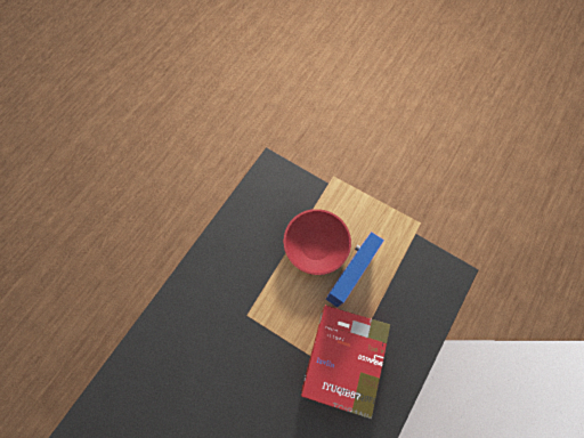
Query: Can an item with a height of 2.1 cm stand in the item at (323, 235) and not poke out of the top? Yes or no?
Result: yes
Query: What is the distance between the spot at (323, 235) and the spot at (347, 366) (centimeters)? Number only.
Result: 26.6
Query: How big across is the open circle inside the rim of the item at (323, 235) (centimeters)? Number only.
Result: 13.0
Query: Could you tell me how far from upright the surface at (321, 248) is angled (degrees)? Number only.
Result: 90
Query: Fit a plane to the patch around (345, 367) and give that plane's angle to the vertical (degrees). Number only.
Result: 90
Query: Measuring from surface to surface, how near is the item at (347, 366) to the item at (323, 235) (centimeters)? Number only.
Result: 5.9
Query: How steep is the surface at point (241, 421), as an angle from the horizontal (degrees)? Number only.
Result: 0
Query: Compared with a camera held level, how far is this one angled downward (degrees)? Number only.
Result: 72
